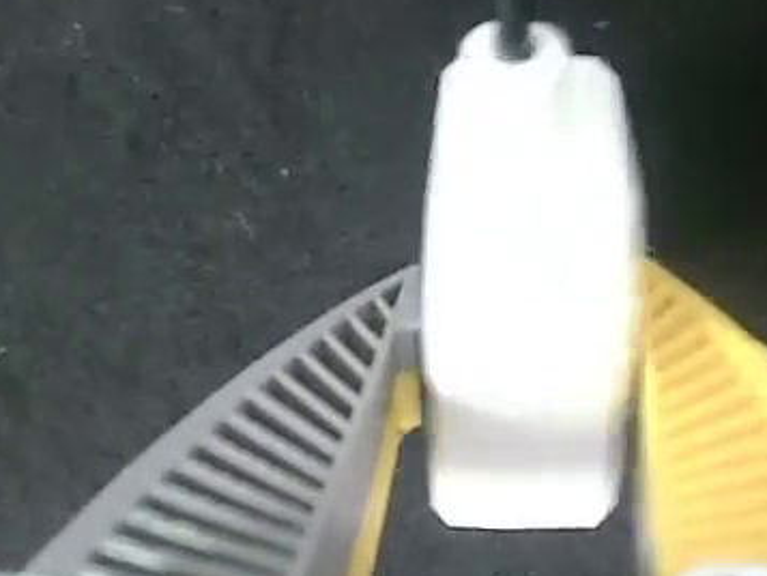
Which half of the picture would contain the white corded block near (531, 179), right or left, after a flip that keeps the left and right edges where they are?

right

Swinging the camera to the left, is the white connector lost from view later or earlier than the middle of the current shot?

earlier

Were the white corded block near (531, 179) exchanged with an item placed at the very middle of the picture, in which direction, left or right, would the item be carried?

right

